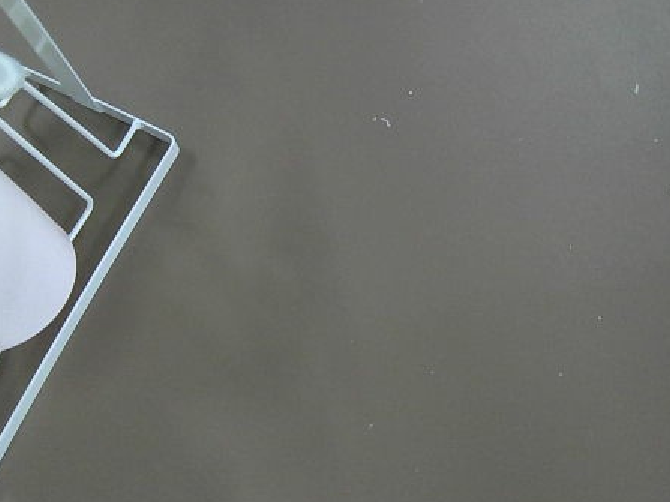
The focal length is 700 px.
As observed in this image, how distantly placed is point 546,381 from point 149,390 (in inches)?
8.88

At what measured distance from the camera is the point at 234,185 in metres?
0.425

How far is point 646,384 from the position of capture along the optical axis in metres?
0.398

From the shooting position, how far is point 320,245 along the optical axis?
1.364ft

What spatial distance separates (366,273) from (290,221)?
56mm

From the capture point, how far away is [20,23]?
34.6 cm

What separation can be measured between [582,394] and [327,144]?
0.212 m

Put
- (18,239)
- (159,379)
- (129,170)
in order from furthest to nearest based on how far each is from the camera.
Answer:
(129,170)
(159,379)
(18,239)

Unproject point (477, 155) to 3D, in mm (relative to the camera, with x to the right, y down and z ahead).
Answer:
(89, -60, 433)

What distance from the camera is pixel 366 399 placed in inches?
15.47

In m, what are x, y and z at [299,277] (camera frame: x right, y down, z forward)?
(-0.021, 0.016, 0.410)

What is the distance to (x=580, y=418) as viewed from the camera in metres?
0.392

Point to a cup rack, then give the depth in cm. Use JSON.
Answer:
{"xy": [83, 307], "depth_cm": 40.2}

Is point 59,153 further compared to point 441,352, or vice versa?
point 59,153

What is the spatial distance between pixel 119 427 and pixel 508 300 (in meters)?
0.233

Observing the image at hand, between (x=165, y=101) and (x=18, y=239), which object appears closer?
(x=18, y=239)

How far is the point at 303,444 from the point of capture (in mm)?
386

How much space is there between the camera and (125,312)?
1.321ft
